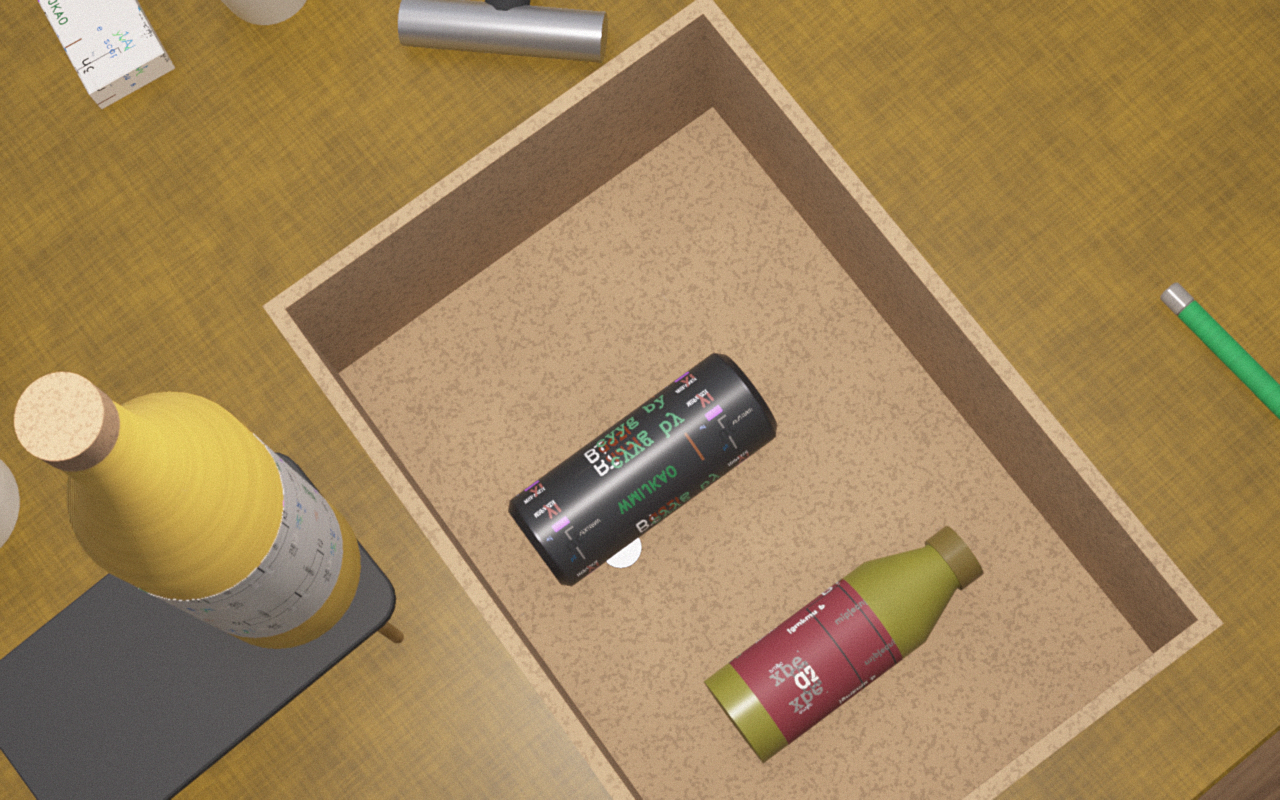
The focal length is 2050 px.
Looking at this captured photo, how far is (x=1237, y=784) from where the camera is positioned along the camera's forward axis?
1.60 m

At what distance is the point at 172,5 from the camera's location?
3.734 ft

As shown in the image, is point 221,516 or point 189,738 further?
point 189,738

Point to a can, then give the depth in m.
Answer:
(643,468), 0.997 m

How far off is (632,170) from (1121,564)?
33.3 centimetres

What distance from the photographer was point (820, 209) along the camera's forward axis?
1029mm

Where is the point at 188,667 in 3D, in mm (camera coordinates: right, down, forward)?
(-211, 125, 955)

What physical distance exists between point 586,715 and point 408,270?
239 mm

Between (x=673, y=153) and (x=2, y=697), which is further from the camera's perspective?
(x=673, y=153)

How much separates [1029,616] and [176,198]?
0.50 meters

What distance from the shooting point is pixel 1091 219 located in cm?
106.9

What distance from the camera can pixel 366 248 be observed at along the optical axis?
3.171ft

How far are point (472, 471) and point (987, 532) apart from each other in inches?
10.41

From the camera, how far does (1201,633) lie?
0.89 metres

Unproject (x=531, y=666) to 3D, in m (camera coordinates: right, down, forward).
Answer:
(-0.048, 0.119, 0.912)

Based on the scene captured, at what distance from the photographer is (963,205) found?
1076 millimetres

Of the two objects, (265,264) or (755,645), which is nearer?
(755,645)

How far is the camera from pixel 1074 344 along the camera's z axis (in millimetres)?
1053
